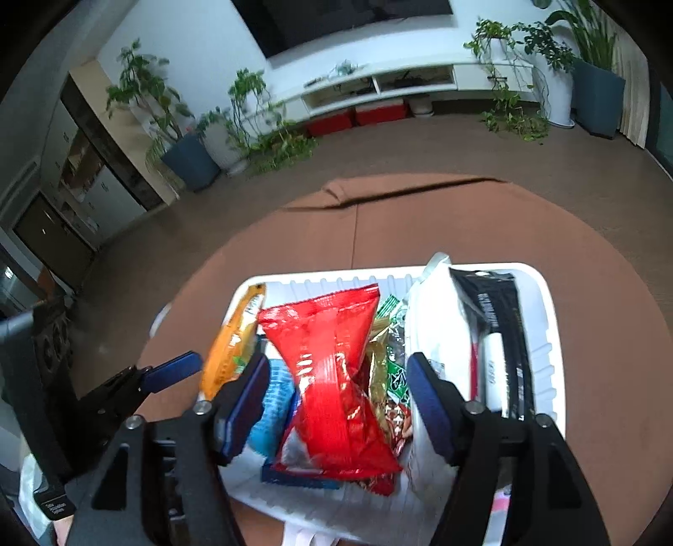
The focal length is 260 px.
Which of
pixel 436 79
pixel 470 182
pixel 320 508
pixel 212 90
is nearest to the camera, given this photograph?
pixel 320 508

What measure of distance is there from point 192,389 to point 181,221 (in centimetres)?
203.8

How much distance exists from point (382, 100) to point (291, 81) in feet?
2.149

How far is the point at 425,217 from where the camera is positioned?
0.262 meters

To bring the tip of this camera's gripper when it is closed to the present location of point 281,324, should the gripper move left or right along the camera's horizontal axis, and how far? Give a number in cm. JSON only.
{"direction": "left", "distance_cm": 3.4}

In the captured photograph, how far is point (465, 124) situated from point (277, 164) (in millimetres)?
1273

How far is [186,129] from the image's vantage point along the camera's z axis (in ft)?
5.217

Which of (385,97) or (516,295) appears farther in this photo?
(385,97)

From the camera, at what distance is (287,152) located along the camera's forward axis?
159.5 cm

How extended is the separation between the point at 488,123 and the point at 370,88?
0.782 m

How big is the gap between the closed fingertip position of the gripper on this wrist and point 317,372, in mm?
13

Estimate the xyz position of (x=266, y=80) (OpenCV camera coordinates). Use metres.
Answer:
(-0.495, -1.496, 1.338)

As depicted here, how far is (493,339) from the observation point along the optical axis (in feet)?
0.388

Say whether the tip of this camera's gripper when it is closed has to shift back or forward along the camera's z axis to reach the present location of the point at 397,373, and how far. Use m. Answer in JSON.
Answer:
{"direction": "forward", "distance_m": 0.035}

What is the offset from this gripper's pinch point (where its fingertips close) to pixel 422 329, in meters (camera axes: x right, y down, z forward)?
(0.052, -0.012, 0.022)

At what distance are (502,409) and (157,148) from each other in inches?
107.90

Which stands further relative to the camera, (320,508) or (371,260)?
(371,260)

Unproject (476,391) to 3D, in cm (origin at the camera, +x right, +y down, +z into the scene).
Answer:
(7.5, 5.4, 11.6)

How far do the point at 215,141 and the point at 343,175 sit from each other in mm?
1144

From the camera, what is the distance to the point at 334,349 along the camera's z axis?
0.134 metres

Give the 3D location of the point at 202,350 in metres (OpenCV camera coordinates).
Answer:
(-0.165, 0.075, 0.283)

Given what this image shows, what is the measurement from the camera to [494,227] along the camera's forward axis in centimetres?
22.2

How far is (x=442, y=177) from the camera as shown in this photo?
0.926ft

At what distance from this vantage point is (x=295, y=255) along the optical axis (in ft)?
1.011

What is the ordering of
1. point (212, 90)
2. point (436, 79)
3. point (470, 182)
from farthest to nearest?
1. point (212, 90)
2. point (436, 79)
3. point (470, 182)

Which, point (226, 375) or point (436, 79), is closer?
point (226, 375)

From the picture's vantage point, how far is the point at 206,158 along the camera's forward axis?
1.722m
